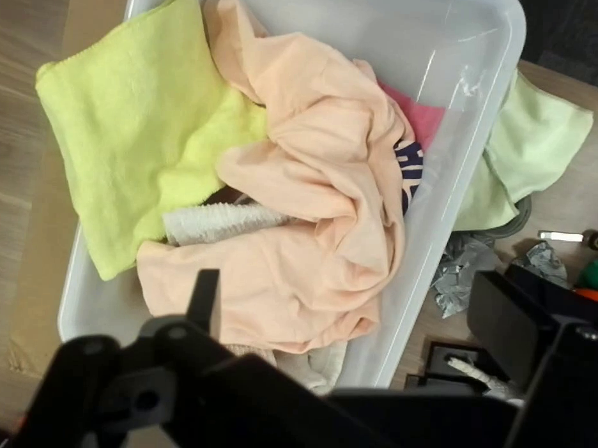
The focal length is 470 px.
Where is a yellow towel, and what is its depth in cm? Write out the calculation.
Pixel: (135, 135)
Opposite edges: (99, 39), (190, 207)
Apparent size = √((190 - 99)² + (207 - 39)²) = 191 px
Actual size ≈ 13.4 cm
Depth = focal length · actual size / apparent size = 470 · 13.4 / 191 = 33.0 cm
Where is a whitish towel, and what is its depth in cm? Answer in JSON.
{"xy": [224, 221], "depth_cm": 36.2}
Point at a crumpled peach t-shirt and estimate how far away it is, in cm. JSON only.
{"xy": [339, 128], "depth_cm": 36.4}
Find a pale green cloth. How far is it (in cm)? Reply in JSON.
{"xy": [534, 145], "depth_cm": 67.2}
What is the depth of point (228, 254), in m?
0.361
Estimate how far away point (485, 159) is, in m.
0.602
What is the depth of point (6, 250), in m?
0.741
